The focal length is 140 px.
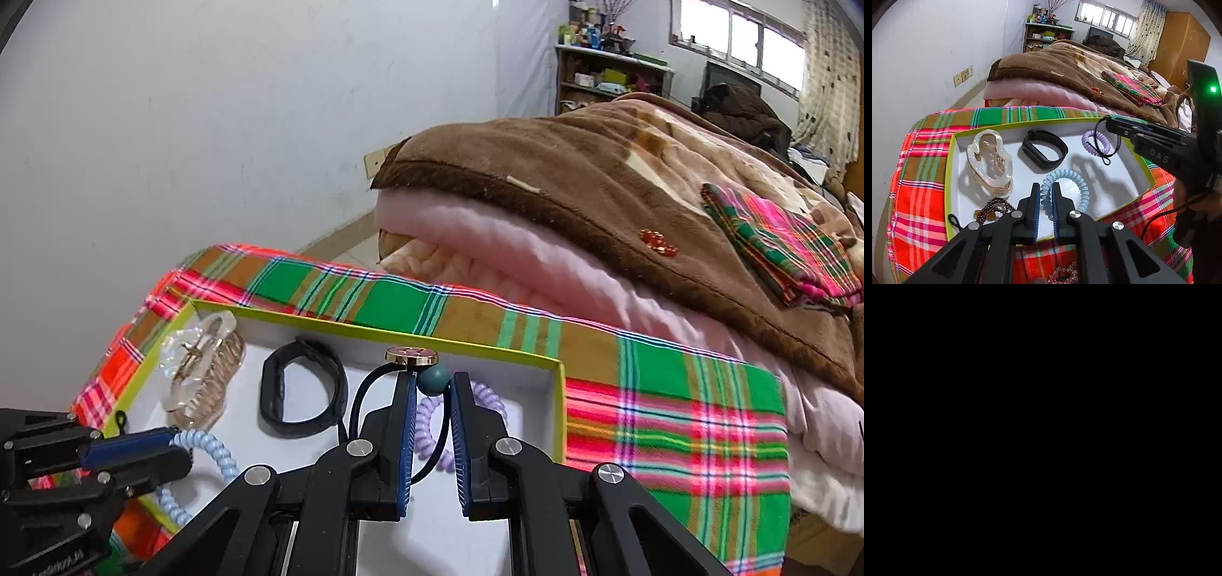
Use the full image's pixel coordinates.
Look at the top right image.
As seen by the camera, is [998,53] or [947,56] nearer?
[947,56]

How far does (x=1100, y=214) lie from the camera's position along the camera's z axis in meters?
0.16

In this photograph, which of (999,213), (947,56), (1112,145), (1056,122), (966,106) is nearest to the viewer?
(999,213)

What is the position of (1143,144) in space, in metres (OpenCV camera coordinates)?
(0.088, 0.000, 0.105)

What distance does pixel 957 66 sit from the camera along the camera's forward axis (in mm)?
786

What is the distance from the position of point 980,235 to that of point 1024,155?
0.15 metres

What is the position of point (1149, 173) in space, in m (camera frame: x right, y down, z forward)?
(0.167, 0.048, 0.179)

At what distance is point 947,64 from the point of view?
0.67m

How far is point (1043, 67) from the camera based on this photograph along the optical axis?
0.41m

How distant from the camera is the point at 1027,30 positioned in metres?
1.68

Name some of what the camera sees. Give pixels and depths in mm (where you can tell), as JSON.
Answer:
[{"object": "sparkly pink brooch", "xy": [1063, 276]}, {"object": "clear hair clip", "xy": [989, 161]}, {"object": "bright plaid cloth", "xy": [917, 167]}, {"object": "white tray", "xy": [955, 198], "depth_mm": 132}, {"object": "light blue coil hair tie", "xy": [1069, 187]}, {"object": "dark red bead bracelet", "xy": [995, 209]}]

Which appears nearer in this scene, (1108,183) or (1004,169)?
(1004,169)

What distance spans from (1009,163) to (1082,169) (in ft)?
0.36

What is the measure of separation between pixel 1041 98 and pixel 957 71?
87.4 centimetres

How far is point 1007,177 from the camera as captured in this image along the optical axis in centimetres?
13.4

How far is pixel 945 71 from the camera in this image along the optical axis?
67.9 centimetres

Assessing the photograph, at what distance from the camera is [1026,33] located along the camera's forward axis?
1.70m

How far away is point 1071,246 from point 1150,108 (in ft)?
2.27
